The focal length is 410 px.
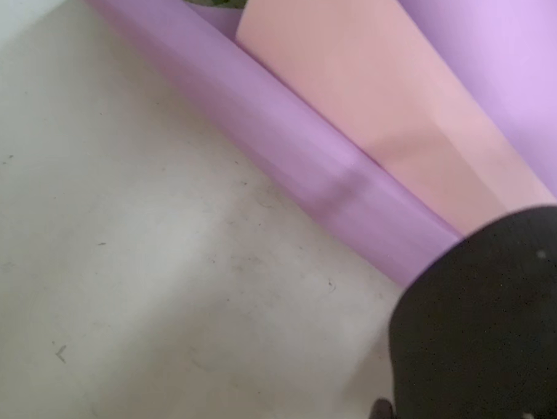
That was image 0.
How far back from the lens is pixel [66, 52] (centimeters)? Around 23.9 centimetres.
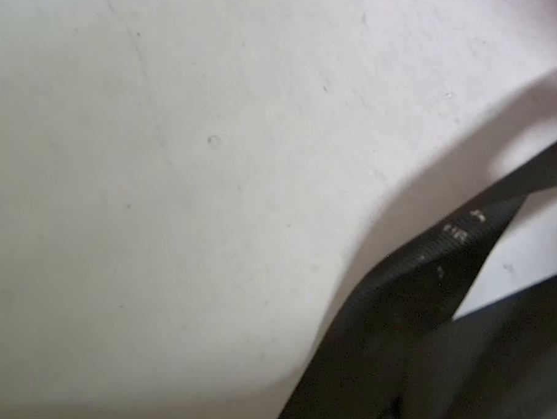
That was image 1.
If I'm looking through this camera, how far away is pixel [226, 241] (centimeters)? 10.8 centimetres or so.
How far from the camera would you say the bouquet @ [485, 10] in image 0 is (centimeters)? The bouquet @ [485, 10] in image 0 sits about 8.7 centimetres away.
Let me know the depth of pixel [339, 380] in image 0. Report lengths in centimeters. 17.0 centimetres from the camera.
